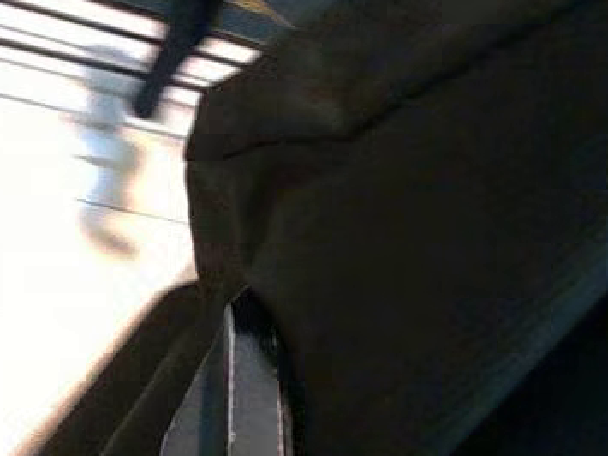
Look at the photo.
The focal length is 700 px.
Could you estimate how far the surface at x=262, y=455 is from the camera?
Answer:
7 centimetres
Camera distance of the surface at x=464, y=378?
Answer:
7 centimetres
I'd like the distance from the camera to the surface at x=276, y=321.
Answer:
9 centimetres
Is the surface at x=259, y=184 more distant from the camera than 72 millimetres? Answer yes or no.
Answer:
yes
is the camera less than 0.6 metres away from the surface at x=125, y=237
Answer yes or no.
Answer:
no
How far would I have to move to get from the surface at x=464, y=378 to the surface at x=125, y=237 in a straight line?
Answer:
99 centimetres
